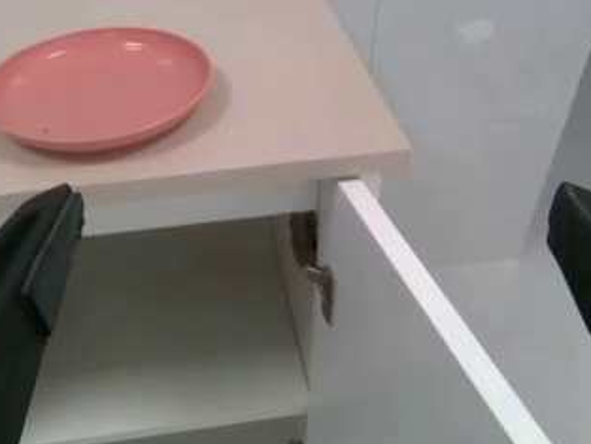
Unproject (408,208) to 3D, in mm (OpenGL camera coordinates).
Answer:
(244, 26, -1352)

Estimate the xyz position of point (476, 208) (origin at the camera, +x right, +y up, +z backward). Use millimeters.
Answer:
(404, 28, -1397)

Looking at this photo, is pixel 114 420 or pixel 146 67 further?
pixel 114 420

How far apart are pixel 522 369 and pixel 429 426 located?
2.873 feet

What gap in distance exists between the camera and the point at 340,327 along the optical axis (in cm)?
50.1

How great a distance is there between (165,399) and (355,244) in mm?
366

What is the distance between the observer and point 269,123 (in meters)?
0.446

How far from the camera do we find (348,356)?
498 mm

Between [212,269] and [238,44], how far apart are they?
1.174ft

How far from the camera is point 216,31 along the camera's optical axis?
1.827 ft

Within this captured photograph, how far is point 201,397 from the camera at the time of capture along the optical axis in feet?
2.242

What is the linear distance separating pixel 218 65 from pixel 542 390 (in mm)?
931

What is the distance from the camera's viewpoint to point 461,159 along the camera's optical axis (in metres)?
1.281

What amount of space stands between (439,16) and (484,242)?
62.0 centimetres

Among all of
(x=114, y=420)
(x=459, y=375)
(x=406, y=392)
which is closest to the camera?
(x=459, y=375)

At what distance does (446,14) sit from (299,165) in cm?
74.2

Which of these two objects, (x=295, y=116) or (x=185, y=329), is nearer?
(x=295, y=116)

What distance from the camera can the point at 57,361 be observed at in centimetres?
71.4

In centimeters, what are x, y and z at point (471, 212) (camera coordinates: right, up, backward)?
(39.2, 1.9, -139.8)

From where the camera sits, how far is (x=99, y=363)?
2.337 feet

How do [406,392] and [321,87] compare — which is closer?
[406,392]

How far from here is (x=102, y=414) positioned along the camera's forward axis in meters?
0.668

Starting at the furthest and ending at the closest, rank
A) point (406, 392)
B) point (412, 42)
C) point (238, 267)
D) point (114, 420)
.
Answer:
point (412, 42)
point (238, 267)
point (114, 420)
point (406, 392)
